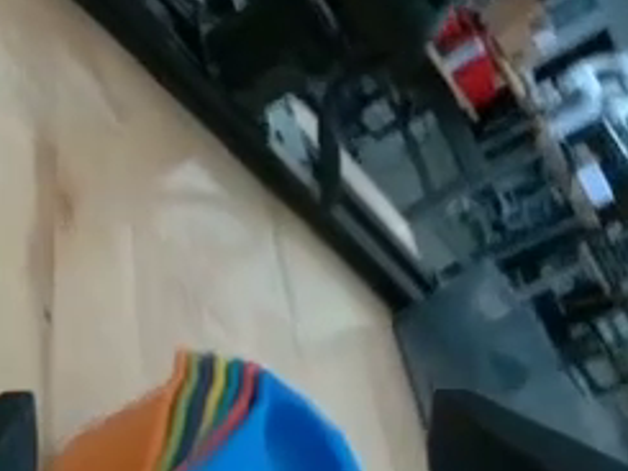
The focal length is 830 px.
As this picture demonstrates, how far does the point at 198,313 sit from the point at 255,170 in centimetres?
17.5

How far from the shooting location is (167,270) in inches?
14.43

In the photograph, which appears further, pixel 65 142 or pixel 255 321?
pixel 255 321

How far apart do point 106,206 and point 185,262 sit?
55 millimetres

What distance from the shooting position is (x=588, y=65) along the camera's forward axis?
3588mm

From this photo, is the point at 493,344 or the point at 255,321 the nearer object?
the point at 255,321

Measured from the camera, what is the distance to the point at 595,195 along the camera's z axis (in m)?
3.865

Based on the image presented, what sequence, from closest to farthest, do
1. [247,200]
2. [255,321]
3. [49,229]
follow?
[49,229] < [255,321] < [247,200]

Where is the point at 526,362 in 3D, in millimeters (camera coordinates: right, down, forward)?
(150, 93, 643)

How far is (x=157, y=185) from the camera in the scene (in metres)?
0.401

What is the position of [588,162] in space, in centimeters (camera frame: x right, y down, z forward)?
(111.9, -30.0, 381.5)

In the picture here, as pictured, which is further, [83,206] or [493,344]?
[493,344]

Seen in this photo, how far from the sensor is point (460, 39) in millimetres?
3622

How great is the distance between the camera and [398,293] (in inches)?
25.56

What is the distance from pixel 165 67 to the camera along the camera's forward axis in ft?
1.523

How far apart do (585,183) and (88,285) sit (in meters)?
3.735

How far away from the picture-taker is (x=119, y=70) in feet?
1.405

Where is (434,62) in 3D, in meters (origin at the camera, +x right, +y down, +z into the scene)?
(0.475, -0.717, 3.681)

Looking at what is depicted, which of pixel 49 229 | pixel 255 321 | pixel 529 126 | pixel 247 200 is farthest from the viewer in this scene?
pixel 529 126

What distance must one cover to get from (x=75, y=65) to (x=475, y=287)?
0.366 m

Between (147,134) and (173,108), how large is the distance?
0.055m

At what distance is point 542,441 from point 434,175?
381.3cm

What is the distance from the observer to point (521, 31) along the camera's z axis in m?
3.807
